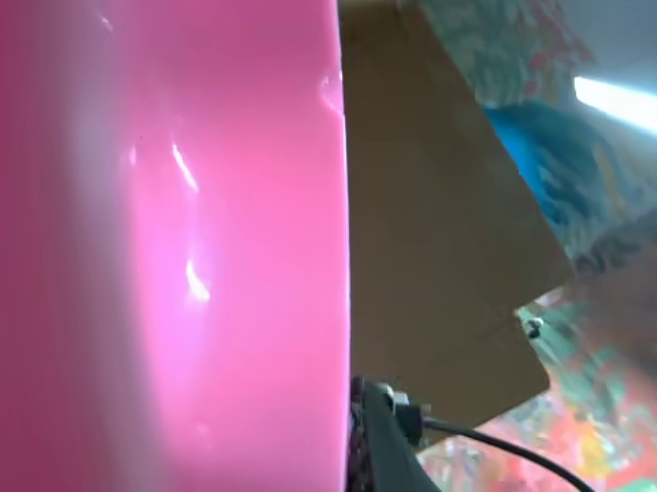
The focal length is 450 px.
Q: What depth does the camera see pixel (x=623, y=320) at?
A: The depth is 198.1 cm.
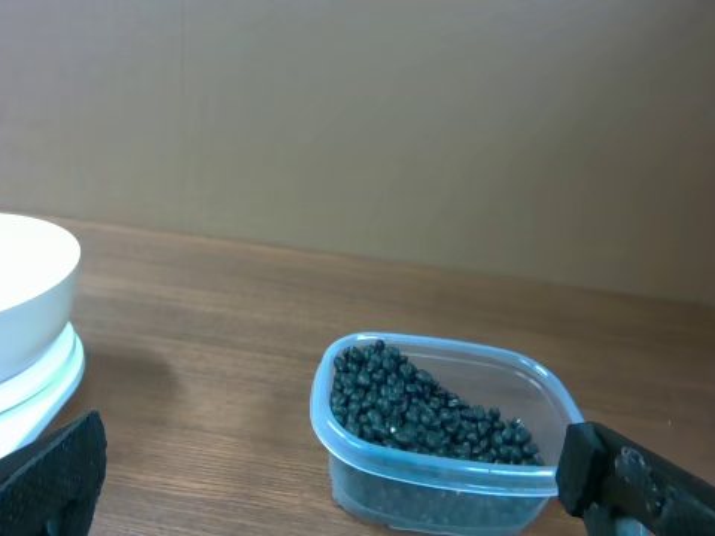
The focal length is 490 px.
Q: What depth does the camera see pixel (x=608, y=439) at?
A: The depth is 8.6 cm.
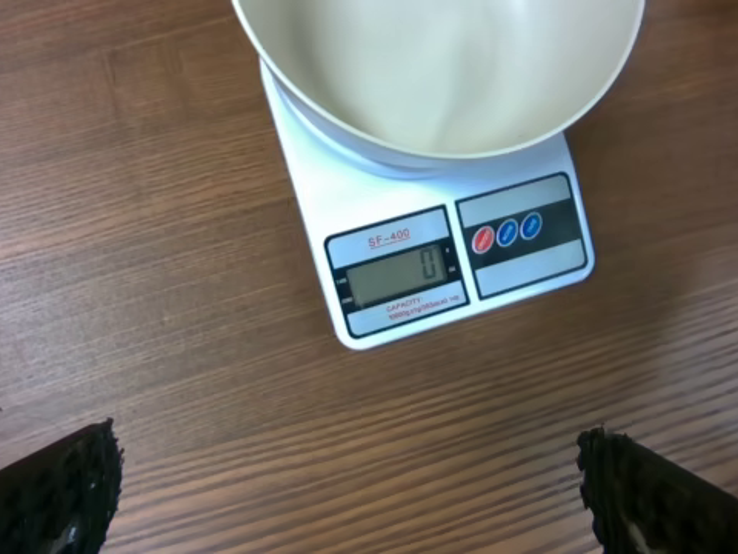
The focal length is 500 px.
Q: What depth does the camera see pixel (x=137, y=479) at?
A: The depth is 25.7 cm.
